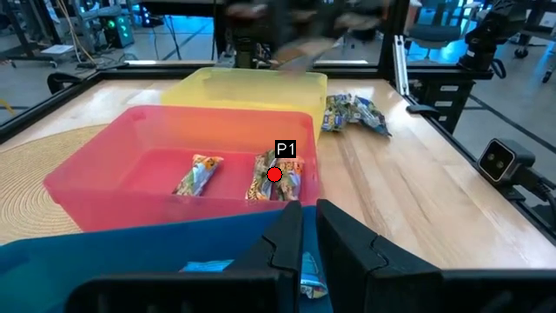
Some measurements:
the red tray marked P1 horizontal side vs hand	left
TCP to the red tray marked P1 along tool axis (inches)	8.8
